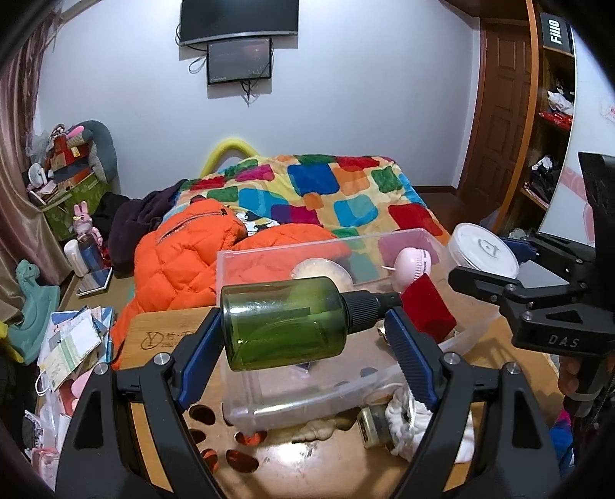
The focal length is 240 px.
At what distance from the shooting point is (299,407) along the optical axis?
0.112 metres

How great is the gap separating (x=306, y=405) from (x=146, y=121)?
5.662 feet

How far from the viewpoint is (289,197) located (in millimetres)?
747

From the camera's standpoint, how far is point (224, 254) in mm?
221

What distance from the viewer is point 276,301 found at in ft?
0.331

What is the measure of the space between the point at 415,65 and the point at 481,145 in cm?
94.8

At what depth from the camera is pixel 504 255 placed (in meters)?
0.137

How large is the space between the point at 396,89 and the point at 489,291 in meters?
1.887

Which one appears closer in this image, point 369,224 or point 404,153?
point 369,224

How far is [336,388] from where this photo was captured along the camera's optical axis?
11.9 centimetres

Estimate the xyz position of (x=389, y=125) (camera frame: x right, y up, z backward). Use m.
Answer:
(0.645, 0.965, -1.607)

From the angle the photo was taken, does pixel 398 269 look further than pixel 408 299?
Yes

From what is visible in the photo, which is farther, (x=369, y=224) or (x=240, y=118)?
(x=240, y=118)

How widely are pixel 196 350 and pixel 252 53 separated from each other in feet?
5.052

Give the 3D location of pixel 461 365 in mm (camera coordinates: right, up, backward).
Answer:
(55, -42, -63)

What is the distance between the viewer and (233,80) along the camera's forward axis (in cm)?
110.0

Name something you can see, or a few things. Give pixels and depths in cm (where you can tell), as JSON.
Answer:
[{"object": "dark green bottle", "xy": [284, 322], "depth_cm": 9.6}, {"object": "wooden table", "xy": [308, 472]}, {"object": "clear plastic bin", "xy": [269, 406]}, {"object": "red box", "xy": [429, 307], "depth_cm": 22.3}, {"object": "orange jacket", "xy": [180, 261], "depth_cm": 31.9}, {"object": "white jar", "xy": [482, 249], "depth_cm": 13.9}]

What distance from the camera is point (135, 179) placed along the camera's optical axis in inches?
51.78
